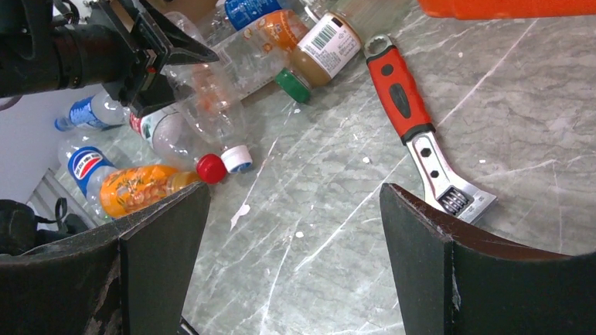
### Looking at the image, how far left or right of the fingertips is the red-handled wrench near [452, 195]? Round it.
12 centimetres to the right

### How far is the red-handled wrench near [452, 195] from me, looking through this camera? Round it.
25 centimetres

